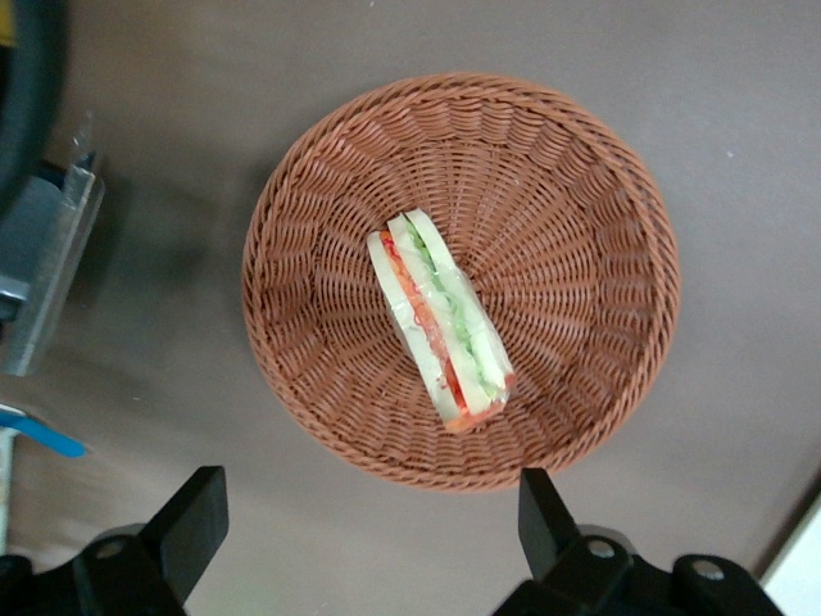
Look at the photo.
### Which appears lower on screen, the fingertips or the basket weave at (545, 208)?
The fingertips

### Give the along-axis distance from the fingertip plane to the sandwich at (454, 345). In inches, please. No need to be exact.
5 inches

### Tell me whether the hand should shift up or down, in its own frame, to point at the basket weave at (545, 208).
Up

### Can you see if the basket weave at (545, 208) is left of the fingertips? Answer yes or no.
No

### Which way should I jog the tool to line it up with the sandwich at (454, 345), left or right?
Right

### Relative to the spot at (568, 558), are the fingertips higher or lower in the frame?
Higher

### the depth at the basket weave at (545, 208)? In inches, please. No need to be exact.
14 inches

